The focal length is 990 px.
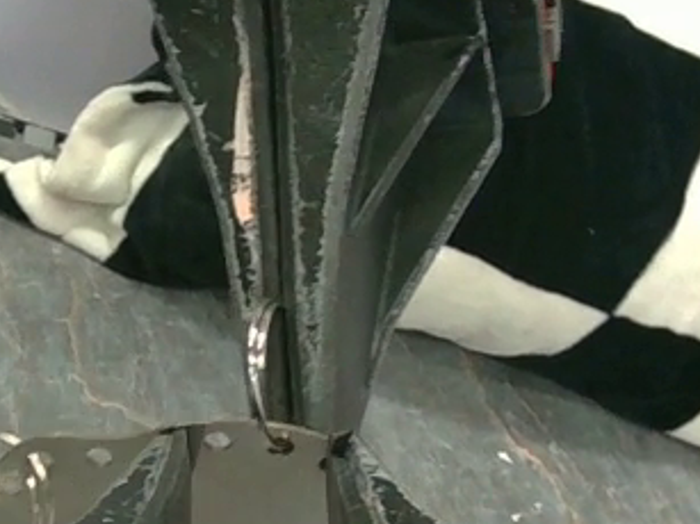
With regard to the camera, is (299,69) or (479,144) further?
(479,144)

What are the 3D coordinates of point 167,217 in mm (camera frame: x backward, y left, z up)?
(-576, 108, 25)

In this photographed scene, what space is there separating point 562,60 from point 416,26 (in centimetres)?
38.9

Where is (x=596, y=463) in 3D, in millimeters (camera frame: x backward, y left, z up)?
(-689, -169, -141)

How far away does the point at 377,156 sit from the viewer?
0.544 feet

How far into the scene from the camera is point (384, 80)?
0.574 ft

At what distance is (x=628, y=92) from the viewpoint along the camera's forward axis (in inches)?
22.16

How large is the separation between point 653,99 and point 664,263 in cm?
10.0

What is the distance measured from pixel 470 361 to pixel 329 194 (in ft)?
1.870

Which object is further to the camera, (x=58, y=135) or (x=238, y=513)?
(x=58, y=135)

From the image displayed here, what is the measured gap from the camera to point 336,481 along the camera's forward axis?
12.6 centimetres

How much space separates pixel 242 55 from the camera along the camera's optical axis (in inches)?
5.82

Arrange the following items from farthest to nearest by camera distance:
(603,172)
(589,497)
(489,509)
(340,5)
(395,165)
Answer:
(589,497), (489,509), (603,172), (395,165), (340,5)

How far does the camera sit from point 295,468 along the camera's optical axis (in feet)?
0.501

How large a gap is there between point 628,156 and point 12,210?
0.364 meters

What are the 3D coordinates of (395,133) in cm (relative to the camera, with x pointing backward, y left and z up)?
(-16.9, -0.7, 2.1)

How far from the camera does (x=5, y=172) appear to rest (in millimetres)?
590

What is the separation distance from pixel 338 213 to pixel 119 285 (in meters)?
0.470

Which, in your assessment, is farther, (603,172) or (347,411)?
(603,172)

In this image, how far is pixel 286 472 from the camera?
153mm

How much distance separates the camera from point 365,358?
0.546 ft

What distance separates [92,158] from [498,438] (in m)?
0.319

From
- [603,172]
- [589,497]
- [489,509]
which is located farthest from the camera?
[589,497]
